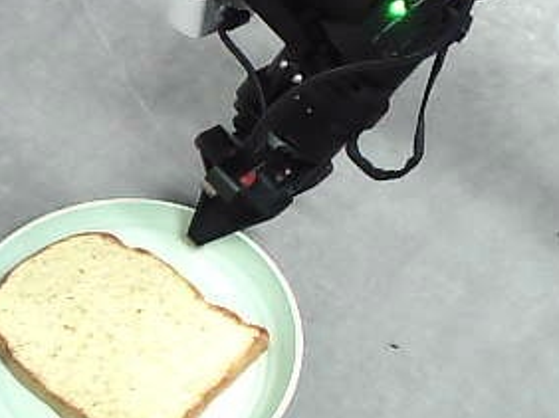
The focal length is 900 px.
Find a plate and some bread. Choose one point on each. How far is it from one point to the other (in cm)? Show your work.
Plate: pixel (230, 270), depth ≈ 56.9 cm
Bread: pixel (102, 329), depth ≈ 52.6 cm
Difference across the image ≈ 8.2 cm
Depth difference = 56.9 − 52.6 = 4.3 cm
Total distance = √(difference across the image² + depth difference²) = √(8.2² + 4.3²) = 9.3 cm
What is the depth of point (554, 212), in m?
0.62
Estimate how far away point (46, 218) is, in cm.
55.7
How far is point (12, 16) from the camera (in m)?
0.67
